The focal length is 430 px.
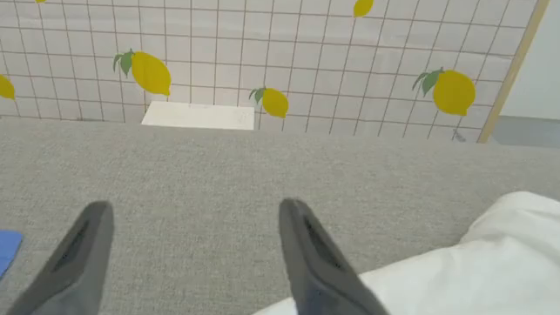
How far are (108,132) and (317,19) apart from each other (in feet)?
1.834

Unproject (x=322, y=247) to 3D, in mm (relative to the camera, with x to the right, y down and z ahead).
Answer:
(10, 22, 109)

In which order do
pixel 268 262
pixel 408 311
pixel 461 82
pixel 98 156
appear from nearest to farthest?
pixel 408 311 < pixel 268 262 < pixel 98 156 < pixel 461 82

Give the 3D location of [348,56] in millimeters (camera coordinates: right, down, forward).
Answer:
(122, -189, 868)

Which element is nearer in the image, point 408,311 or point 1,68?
point 408,311

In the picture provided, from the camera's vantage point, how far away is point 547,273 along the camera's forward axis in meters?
0.245

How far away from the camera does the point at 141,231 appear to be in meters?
0.253

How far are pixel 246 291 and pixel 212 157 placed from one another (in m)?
0.140

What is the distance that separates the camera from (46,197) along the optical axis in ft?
0.888

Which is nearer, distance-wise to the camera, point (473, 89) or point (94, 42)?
point (94, 42)

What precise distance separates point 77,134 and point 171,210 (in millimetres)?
145

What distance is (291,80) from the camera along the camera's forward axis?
886 millimetres

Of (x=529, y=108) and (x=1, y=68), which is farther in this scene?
(x=529, y=108)

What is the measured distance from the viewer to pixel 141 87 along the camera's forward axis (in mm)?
873

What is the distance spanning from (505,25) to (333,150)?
62.8cm

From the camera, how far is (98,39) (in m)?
0.810

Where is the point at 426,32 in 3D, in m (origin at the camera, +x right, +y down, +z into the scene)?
(0.251, -0.222, 0.850)

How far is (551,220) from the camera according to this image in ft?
0.904

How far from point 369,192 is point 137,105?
27.51 inches

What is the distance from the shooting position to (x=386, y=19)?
0.833 metres

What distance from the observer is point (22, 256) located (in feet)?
0.727

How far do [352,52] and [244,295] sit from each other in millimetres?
709

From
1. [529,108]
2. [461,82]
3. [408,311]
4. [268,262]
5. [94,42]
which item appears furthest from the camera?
[529,108]
